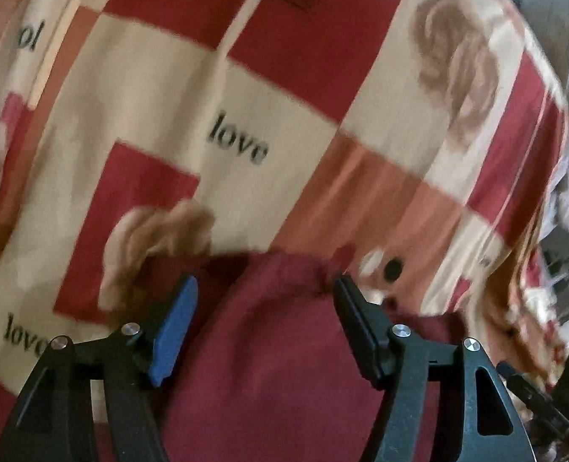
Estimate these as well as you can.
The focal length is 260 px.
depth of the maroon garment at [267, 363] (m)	0.204
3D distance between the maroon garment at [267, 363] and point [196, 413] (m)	0.078
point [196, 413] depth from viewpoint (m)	0.144
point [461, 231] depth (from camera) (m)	0.330
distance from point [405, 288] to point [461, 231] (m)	0.126
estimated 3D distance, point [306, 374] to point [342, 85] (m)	0.264
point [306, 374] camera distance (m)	0.206
